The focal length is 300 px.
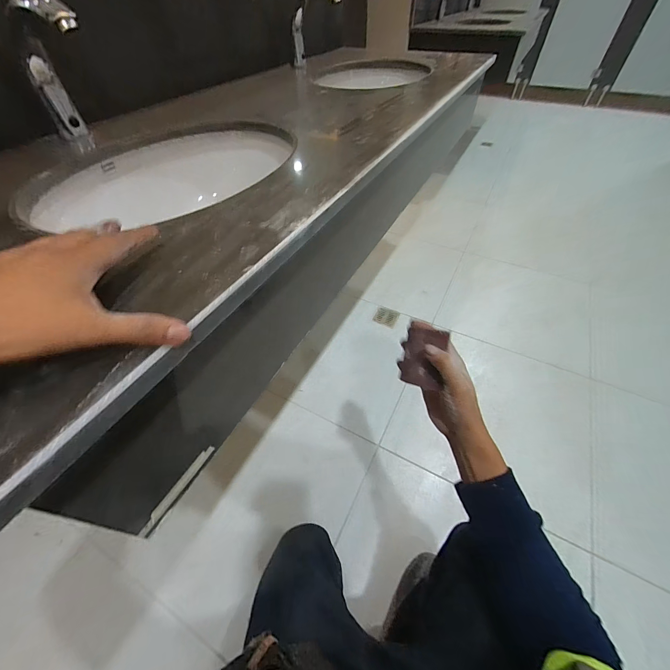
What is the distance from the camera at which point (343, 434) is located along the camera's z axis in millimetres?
1028

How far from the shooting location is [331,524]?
842 millimetres

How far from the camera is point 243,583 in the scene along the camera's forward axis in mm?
756

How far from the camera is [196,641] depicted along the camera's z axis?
0.687m

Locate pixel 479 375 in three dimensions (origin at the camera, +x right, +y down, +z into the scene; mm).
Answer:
(621, 176, 1297)

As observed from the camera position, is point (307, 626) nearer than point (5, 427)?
No

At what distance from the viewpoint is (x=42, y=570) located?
79.8 centimetres

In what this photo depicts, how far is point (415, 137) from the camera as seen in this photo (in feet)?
1.824

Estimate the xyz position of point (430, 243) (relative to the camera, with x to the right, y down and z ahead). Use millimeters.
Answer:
(667, -637, 2093)

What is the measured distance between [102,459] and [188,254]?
0.193 metres

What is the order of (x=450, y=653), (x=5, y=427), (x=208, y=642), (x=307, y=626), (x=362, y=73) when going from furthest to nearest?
(x=362, y=73), (x=208, y=642), (x=307, y=626), (x=450, y=653), (x=5, y=427)

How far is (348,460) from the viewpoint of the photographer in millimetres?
949

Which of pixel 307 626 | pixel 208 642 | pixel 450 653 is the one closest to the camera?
pixel 450 653

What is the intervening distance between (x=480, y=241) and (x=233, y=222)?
1715 mm

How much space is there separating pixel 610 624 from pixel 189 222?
1.293 m

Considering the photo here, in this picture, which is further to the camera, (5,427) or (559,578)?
(559,578)

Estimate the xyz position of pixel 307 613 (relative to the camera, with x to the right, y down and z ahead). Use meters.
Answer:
(-0.046, 0.475, 0.513)

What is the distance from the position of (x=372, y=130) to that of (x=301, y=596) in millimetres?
845

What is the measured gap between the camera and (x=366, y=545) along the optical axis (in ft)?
2.664

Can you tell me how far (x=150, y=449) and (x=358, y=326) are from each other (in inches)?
43.48

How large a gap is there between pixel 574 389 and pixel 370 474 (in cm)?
85.1

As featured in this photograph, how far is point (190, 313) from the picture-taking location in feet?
0.808
